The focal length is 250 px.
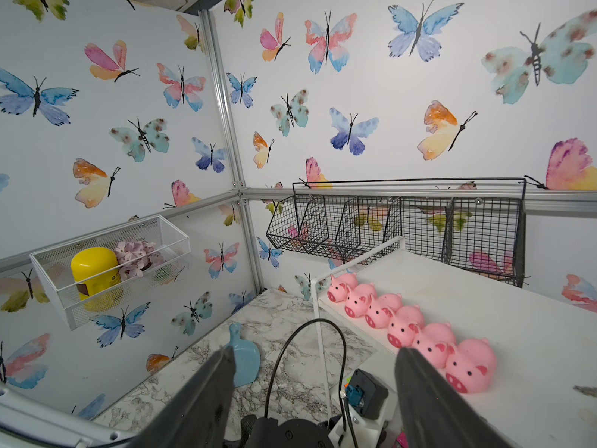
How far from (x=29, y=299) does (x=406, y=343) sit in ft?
2.581

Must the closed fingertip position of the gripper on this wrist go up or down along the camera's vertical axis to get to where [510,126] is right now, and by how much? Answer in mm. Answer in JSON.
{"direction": "up", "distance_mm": 221}

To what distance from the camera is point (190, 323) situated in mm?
878

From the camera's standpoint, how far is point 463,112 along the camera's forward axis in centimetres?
49.2

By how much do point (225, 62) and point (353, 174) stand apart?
1.836 feet

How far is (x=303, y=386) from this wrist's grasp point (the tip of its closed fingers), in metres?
0.612

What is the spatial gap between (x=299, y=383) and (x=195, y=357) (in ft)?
1.098

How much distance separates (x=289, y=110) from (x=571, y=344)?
72.2 cm

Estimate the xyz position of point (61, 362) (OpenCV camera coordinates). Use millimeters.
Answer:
(-575, 312, 632)

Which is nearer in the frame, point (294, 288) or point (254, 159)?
point (254, 159)

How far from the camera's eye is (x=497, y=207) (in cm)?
49.3

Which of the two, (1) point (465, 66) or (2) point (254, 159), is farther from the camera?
(2) point (254, 159)

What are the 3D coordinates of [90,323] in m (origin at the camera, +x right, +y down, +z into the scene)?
(-0.537, 0.240, 0.672)

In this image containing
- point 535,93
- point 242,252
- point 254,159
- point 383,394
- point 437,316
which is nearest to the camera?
point 383,394

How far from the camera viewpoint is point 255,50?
749mm

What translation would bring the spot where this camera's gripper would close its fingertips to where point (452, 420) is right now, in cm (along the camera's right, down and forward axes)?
(3.5, -0.3, -3.2)

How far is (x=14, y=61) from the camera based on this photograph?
1.798 feet

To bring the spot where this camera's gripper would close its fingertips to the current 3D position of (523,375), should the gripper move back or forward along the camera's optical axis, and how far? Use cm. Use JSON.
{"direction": "forward", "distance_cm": 11.4}

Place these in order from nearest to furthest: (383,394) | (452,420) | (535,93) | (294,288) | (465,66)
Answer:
(452,420), (383,394), (535,93), (465,66), (294,288)

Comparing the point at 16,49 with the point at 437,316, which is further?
the point at 16,49

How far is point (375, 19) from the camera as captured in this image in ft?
1.761

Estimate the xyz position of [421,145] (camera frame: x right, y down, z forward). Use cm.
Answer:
(28.0, -16.6, 55.5)

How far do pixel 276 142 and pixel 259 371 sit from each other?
2.057ft

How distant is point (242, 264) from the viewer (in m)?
1.025

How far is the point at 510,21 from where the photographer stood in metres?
0.414

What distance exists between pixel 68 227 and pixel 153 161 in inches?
10.12

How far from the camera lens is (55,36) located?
1.935 feet
